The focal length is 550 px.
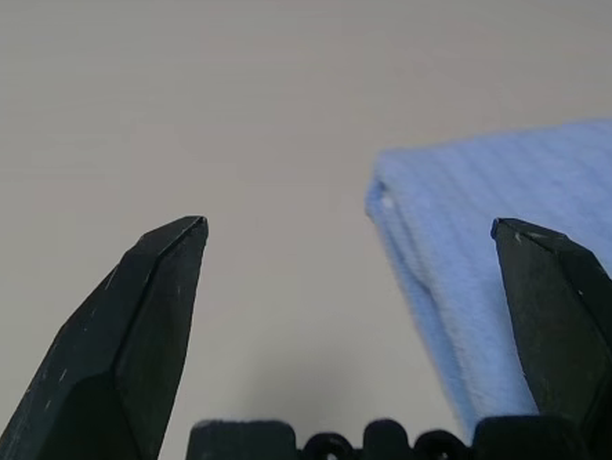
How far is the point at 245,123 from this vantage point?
332 mm

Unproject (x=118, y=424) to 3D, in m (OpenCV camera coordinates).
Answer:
(-0.027, 0.028, 0.080)

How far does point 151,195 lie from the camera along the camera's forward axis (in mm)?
279

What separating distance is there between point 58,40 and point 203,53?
0.466 feet

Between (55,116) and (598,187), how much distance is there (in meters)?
0.315

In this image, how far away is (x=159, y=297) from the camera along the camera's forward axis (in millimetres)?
93

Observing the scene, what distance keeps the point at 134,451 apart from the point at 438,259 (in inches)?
5.14

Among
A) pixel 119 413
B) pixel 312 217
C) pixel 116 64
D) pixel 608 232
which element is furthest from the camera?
pixel 116 64

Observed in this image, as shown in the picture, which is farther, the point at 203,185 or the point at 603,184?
the point at 203,185

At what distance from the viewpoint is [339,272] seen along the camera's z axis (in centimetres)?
23.2

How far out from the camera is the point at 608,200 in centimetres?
20.0

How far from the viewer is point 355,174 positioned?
0.935 feet

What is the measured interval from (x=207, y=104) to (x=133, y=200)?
0.348ft

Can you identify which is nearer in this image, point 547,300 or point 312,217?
point 547,300

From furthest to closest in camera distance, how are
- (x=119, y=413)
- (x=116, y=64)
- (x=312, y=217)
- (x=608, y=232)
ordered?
(x=116, y=64)
(x=312, y=217)
(x=608, y=232)
(x=119, y=413)

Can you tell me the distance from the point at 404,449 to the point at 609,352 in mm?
37

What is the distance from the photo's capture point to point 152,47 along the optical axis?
1.426 ft

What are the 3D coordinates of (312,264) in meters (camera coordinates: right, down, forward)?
(0.003, 0.015, 0.238)

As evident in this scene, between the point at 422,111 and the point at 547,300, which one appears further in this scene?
the point at 422,111

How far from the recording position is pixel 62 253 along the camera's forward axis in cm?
24.8

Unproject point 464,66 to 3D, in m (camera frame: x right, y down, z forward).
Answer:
(0.111, -0.114, 0.379)

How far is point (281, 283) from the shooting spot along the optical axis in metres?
0.230

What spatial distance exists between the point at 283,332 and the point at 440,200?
78mm
